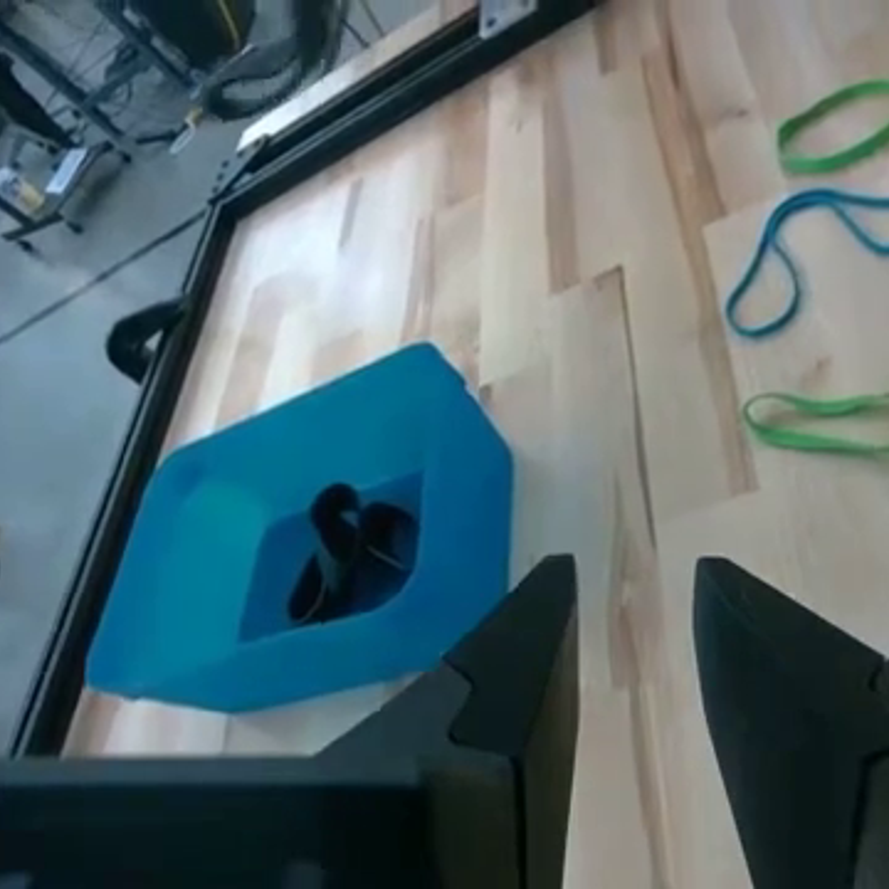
- how far sideways is the blue bin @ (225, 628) from the tool tip
A rough figure will do. Tell me briefly.
- 186 mm left, roughly.
- Measure how far the blue bin sits above or below the gripper's centerline in the wrist view. A rough figure will do. Tell me briefly.
- 170 mm down in the tool frame.
- If the hand keeps moving straight where it points, how far until the fingertips are level with the blue bin? A rough figure will do. Tell me briefly.
- 257 mm ahead.
